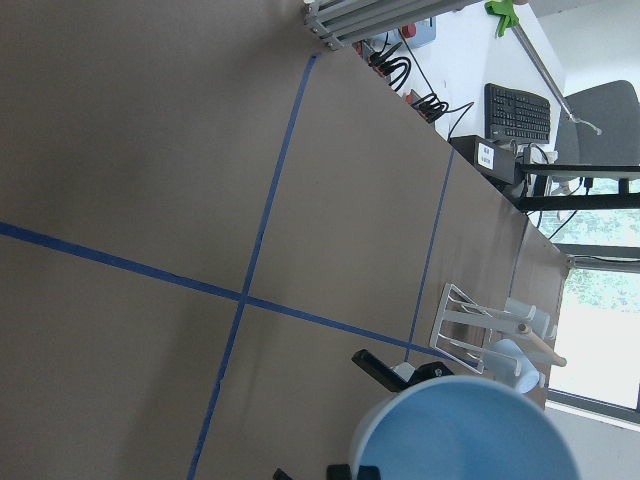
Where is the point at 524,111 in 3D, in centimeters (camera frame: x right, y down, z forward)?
(60.0, -38.6, 136.8)

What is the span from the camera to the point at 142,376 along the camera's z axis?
49.0 cm

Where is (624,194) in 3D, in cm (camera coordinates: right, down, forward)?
(76.6, -12.1, 116.7)

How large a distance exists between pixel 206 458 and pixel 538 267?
41.99 inches

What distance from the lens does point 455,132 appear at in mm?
1120

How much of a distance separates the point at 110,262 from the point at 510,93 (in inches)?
47.32

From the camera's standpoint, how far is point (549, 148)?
155.9 cm

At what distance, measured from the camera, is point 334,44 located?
649 mm

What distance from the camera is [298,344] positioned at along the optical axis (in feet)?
2.132

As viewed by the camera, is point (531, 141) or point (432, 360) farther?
point (531, 141)

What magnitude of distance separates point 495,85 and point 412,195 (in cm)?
60.9

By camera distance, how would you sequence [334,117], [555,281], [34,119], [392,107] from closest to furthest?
1. [34,119]
2. [334,117]
3. [392,107]
4. [555,281]

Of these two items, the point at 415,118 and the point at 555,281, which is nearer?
the point at 415,118

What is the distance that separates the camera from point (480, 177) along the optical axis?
1016mm

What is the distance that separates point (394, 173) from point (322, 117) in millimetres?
189

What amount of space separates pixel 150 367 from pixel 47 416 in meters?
0.102

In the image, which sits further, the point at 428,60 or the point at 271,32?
the point at 428,60

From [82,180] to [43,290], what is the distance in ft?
0.351

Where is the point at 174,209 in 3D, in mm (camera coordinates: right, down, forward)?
(-159, -36, 507)

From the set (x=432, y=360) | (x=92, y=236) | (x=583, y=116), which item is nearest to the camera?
(x=92, y=236)

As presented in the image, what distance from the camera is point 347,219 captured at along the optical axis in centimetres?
71.0

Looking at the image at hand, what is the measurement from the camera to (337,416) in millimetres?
717

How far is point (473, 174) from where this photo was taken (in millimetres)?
993
